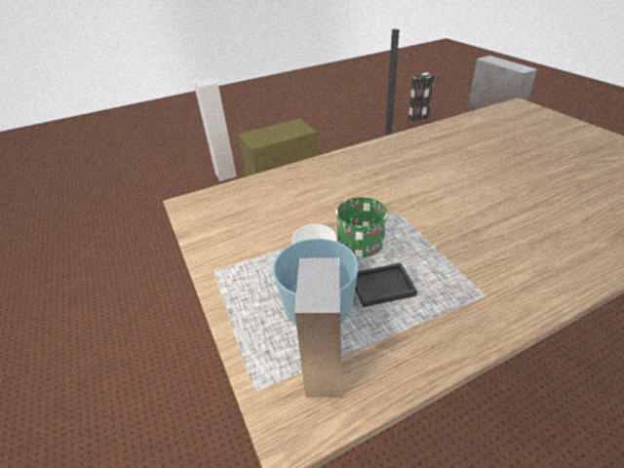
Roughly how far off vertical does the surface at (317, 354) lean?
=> About 0°.
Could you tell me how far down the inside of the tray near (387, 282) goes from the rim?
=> About 1.0 cm.
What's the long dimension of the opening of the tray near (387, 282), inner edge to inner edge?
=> About 11.2 cm.
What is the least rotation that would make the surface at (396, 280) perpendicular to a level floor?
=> About 90°.
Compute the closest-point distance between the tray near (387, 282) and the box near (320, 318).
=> About 10.8 cm.
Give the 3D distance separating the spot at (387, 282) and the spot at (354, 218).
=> About 22.7 cm.
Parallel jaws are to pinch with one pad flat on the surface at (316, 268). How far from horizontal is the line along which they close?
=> About 90°.
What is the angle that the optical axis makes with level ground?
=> About 39°.
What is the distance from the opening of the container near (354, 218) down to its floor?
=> About 9.8 cm.
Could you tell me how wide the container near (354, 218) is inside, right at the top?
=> About 12.4 cm.
